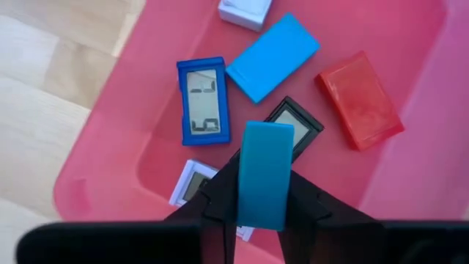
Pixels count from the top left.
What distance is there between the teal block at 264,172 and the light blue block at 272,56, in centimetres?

Best guess: 11.4 centimetres.

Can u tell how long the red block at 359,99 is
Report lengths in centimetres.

Best guess, 6.0 centimetres.

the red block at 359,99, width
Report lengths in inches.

Something like 1.4 inches.

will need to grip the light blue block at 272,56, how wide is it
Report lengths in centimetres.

About 3.4 centimetres, judging by the image.

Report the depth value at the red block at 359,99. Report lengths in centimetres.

Estimated at 16.3 centimetres.

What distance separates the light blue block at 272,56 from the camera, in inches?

Roughly 6.6 inches from the viewpoint.

